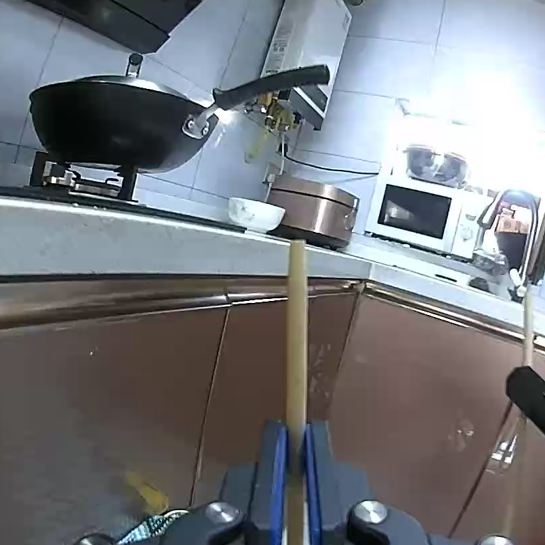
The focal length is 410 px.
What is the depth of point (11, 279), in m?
0.207
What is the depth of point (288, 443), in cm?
11.7
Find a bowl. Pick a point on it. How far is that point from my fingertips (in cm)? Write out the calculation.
Where the fingertips would meet: at (295, 431), depth ≈ 13.1 cm
Bowl: at (255, 216), depth ≈ 118.1 cm
Ahead = object depth − fingertip depth = 118.1 − 13.1 = 105.0 cm
Right of the fingertips ≈ -11.9 cm
Down from the fingertips ≈ -35.2 cm
Total distance = √(ahead² + right² + down²) = √(105.0² + (-11.9)² + (-35.2)²) = 111.4 cm
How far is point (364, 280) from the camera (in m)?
0.992
